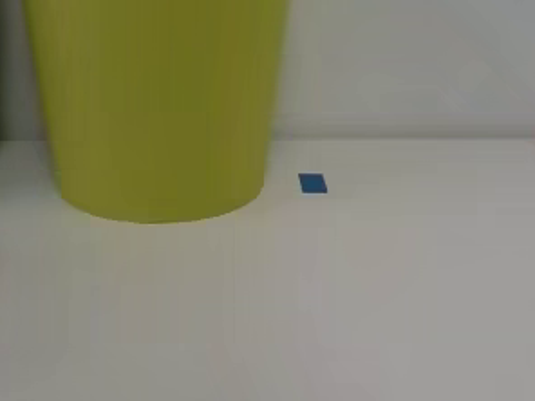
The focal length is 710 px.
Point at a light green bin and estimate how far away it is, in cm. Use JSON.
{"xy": [158, 8], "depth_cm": 40.4}
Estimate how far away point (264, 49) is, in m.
0.456
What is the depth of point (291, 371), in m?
0.334
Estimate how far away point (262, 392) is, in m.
0.319
